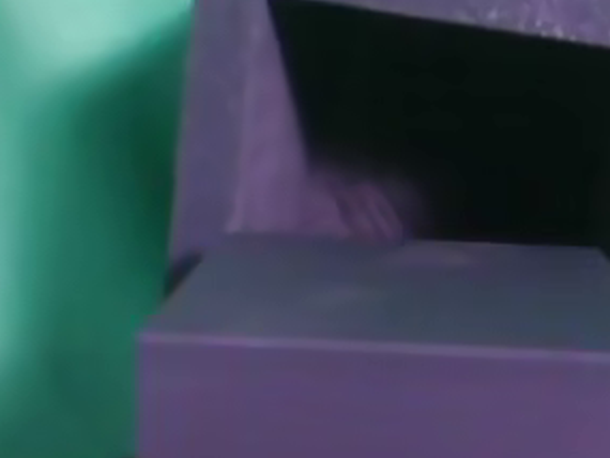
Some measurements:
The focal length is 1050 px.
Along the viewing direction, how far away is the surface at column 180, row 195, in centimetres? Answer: 17.4cm
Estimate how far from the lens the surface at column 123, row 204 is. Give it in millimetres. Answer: 260mm
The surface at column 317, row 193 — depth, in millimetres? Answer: 243mm
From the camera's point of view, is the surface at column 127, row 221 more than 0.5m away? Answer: No
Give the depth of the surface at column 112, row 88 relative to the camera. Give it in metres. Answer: 0.254m
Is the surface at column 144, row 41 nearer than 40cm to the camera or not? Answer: Yes
